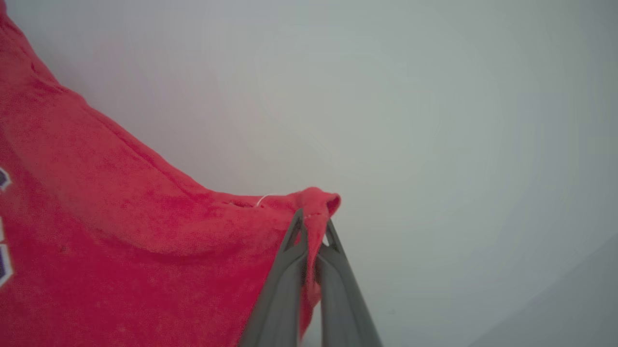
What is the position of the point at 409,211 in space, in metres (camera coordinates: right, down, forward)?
(0.101, 0.039, 0.233)

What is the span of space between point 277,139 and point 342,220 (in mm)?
103

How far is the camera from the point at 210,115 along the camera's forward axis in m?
0.232

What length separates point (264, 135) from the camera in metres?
0.222

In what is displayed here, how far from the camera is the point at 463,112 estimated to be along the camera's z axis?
12.73 inches

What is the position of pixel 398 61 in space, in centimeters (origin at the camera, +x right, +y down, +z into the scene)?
(12.4, -15.1, 32.1)

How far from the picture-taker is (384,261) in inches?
9.84

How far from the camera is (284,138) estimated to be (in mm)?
221

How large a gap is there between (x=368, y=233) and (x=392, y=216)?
3.0 centimetres

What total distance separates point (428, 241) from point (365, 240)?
64mm

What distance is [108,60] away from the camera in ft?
0.825

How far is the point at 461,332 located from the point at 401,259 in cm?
13.3

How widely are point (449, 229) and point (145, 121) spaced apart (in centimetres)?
33.5

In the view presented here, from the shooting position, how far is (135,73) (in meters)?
0.246

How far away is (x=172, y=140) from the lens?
0.241 meters

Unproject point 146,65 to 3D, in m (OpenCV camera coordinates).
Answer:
(-0.172, -0.114, 0.249)

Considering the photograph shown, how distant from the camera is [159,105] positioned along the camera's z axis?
242 mm

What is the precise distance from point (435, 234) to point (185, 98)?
290mm
